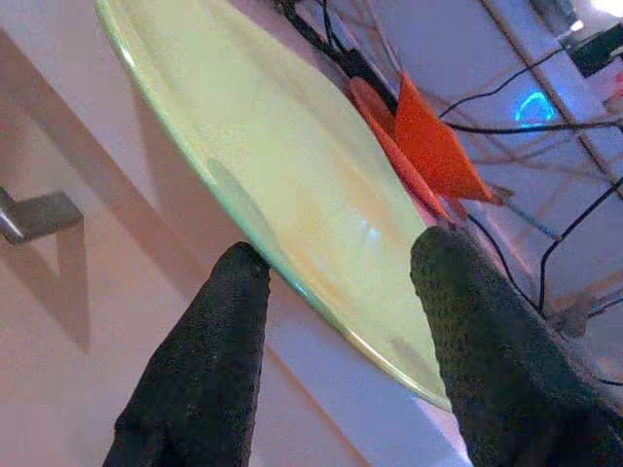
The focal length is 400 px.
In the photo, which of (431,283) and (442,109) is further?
(442,109)

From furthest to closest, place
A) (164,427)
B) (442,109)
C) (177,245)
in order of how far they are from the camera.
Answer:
(442,109) > (177,245) > (164,427)

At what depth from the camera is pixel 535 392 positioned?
2.29 inches

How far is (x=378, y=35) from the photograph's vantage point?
1.919ft

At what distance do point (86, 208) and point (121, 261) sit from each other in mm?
29

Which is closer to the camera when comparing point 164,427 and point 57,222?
point 164,427

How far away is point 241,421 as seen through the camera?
0.222 ft

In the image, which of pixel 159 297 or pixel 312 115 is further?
pixel 312 115

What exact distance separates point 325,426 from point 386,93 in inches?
19.04

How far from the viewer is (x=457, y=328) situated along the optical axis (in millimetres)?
77

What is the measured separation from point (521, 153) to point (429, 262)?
1.911ft

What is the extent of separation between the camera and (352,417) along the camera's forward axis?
0.16 metres

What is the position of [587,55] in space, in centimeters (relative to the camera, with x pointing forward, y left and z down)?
(55.6, -38.7, -25.3)

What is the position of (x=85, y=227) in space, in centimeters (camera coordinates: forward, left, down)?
(19.0, 11.0, -0.4)

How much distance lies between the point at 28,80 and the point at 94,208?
5.7 cm

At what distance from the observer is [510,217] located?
0.62 metres

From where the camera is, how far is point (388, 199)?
270 mm

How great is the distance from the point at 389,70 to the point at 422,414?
1.792 feet

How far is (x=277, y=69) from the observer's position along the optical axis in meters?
0.22

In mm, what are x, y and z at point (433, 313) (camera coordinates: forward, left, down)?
(90, -27, 18)

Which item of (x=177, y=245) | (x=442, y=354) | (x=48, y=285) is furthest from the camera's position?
(x=48, y=285)

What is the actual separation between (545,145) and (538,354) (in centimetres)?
61.3

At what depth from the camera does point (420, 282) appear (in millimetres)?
99
